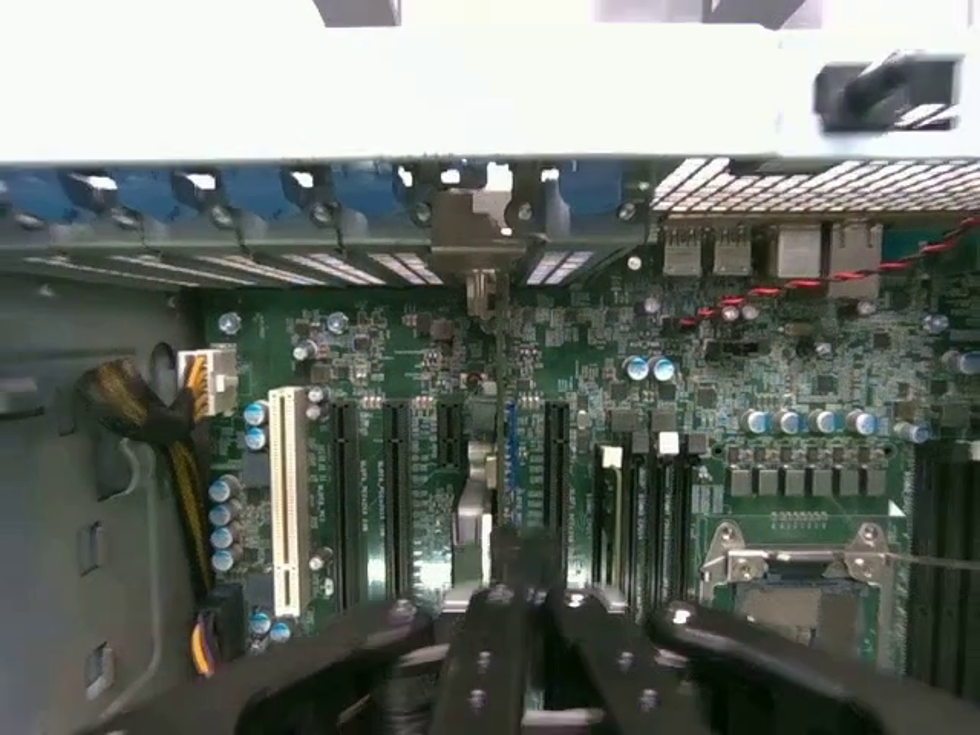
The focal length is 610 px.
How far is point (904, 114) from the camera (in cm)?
8.0
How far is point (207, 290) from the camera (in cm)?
23.1
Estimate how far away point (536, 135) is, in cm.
7.9
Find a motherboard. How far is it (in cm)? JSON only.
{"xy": [712, 435], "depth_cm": 23.1}
